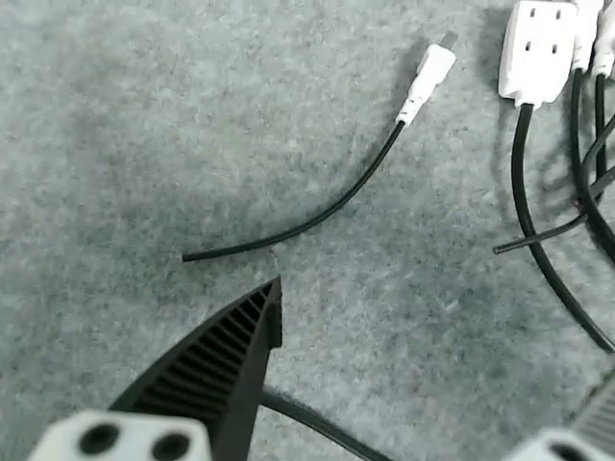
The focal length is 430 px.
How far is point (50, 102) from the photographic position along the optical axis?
0.738 feet

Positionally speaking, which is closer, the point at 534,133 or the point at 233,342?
the point at 233,342

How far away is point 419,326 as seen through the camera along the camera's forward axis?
188 mm

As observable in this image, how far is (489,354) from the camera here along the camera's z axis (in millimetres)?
185

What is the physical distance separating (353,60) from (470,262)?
120mm

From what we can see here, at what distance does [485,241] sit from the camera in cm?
20.0

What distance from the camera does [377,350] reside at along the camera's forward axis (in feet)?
0.611

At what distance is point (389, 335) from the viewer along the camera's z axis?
0.616 feet

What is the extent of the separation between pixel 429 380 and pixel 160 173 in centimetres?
15.5

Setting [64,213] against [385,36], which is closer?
[64,213]

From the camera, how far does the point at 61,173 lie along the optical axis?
0.213m

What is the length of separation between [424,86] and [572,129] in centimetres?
7.7

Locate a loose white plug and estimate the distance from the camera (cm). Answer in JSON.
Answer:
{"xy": [428, 73], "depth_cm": 20.9}

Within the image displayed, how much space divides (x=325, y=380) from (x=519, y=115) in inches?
6.04

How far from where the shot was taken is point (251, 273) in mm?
197

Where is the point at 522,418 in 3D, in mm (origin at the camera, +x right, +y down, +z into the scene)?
(88, 77, 178)

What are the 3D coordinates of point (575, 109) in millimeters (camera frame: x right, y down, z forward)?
(133, -61, 216)

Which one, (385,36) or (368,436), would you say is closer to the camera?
(368,436)
